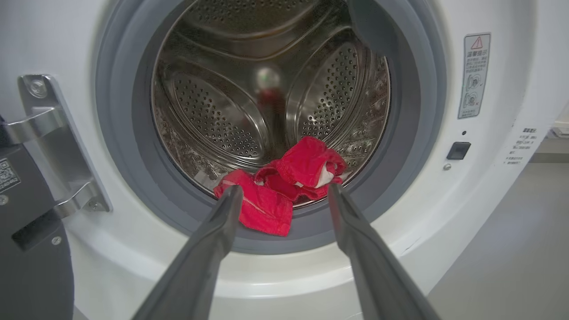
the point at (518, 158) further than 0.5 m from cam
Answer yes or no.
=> no
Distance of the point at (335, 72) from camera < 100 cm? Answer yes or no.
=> yes
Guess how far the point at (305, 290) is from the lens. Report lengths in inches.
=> roughly 12.5 in
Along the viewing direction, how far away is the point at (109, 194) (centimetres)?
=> roughly 21.7 cm
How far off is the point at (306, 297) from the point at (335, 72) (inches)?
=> roughly 17.0 in
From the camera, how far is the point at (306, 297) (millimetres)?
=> roughly 320 mm
